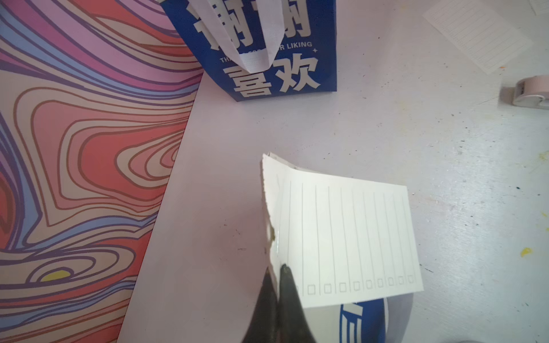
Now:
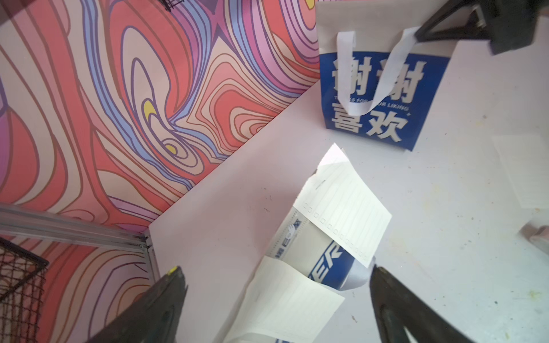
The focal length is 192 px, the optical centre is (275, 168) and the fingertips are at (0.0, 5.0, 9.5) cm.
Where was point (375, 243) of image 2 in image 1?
[409, 243]
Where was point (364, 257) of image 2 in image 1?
[409, 279]
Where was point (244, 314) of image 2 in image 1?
out of view
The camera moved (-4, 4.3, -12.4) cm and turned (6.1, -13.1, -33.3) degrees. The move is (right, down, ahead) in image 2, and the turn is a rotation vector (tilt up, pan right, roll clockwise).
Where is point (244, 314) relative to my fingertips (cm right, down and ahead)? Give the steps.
Same point in image 1: out of view, so can't triangulate
Depth by eye ≈ 18.1 cm
Right of the camera ≈ -3.0 cm
Down from the camera ≈ 12.9 cm
Offset = (right, down, depth) - fingertips = (-3.0, 12.9, 18.1) - (0.0, 5.0, 9.5) = (-3.0, 7.9, 8.6) cm
Would closing now pinch that exact spot? no
